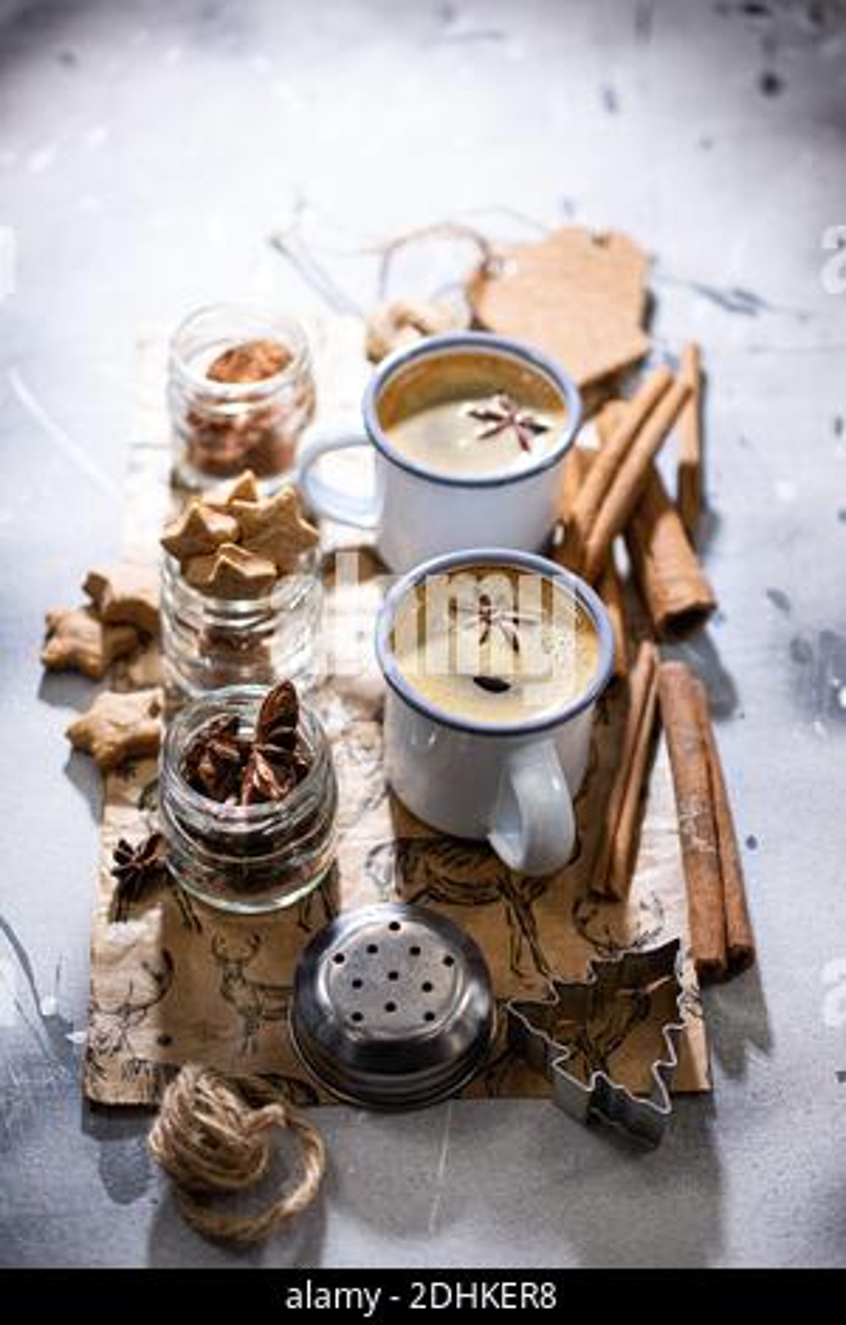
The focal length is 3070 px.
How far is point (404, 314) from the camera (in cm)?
121.2
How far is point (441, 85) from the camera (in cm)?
135.4
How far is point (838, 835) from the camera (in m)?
1.069
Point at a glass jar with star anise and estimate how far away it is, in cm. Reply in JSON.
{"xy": [249, 799], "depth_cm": 101.7}
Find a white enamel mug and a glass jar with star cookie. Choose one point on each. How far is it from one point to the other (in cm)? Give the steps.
White enamel mug: pixel (492, 756), depth ~ 102.1 cm
Glass jar with star cookie: pixel (238, 593), depth ~ 107.5 cm
Gap across the image ~ 10.4 cm
Depth gap = 107.5 - 102.1 = 5.4 cm
Total distance = sqrt(gap across the image**2 + depth gap**2) = sqrt(10.4**2 + 5.4**2) = 11.7 cm
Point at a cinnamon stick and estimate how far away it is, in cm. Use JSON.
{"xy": [706, 830], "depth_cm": 105.8}
